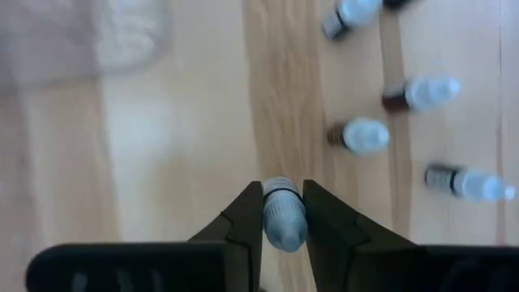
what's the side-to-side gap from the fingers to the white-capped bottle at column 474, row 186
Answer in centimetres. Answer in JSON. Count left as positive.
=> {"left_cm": -11.5}
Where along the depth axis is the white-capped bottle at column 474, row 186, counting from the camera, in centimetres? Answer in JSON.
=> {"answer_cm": 15.3}
